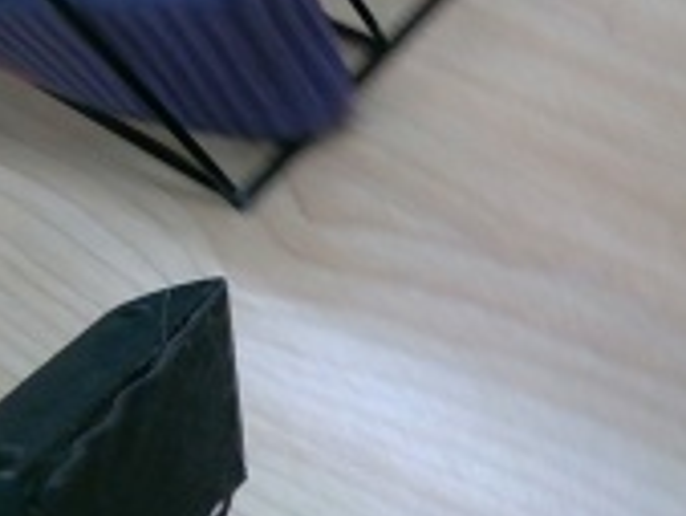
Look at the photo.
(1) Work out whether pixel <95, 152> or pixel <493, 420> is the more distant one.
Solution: pixel <95, 152>
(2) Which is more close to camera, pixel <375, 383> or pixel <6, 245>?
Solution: pixel <375, 383>
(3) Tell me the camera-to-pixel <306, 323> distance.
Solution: 222 mm
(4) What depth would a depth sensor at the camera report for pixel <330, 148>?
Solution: 251 mm
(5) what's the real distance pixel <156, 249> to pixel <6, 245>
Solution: 45 mm
